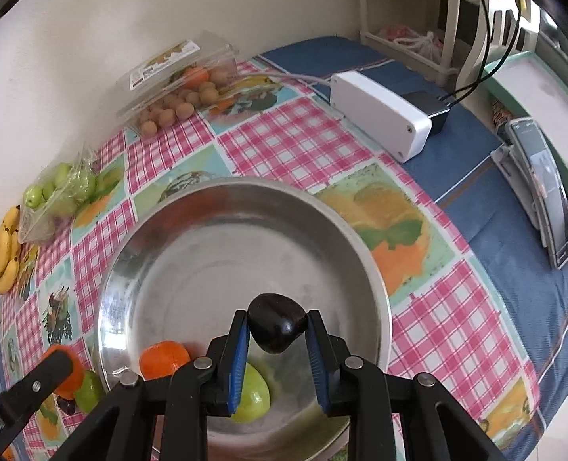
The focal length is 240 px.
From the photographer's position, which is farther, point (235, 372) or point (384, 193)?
point (384, 193)

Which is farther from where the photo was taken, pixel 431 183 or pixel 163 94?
pixel 163 94

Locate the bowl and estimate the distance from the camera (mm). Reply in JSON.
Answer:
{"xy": [236, 236], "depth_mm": 203}

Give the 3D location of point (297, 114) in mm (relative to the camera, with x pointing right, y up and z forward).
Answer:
(16, 136, 261)

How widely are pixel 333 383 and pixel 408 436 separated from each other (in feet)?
0.111

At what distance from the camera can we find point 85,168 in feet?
0.825

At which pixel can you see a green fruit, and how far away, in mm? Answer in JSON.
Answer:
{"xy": [254, 395], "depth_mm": 122}

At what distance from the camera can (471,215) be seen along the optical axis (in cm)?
18.1

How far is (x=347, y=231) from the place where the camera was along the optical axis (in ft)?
0.516

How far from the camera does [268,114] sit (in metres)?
0.267

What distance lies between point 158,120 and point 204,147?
0.370 ft

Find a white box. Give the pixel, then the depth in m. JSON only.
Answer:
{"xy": [381, 114], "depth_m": 0.202}

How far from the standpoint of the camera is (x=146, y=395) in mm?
57

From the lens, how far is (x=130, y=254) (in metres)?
0.188

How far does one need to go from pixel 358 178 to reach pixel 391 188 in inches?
1.23

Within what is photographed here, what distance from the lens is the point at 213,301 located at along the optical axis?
185 millimetres

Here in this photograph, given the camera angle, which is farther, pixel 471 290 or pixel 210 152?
pixel 210 152

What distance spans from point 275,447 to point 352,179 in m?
0.229

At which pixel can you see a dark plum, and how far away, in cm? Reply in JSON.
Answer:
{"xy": [276, 327], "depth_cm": 10.1}

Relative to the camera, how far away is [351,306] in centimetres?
15.7

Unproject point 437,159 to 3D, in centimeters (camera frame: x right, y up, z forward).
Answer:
(16.1, 7.9, 21.2)
